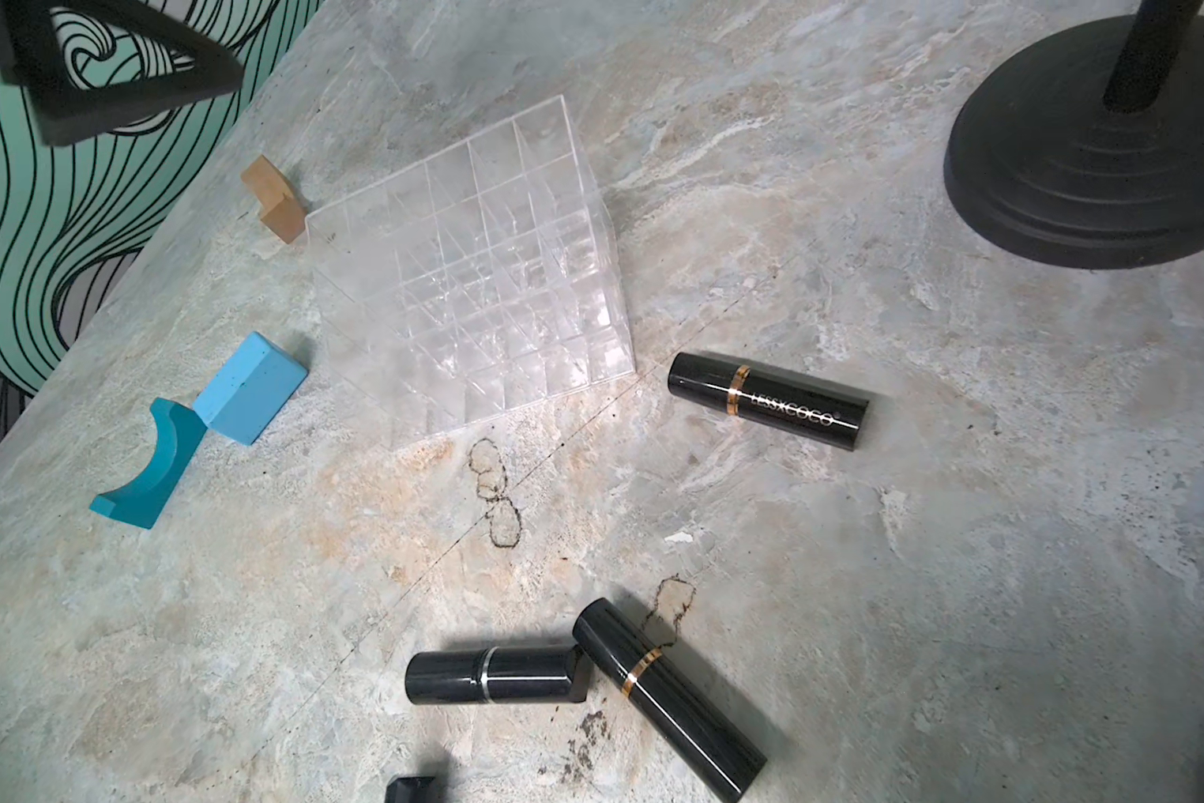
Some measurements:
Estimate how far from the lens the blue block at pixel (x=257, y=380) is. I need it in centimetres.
About 29.4 centimetres.
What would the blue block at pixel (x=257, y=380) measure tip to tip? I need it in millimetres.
57 millimetres.
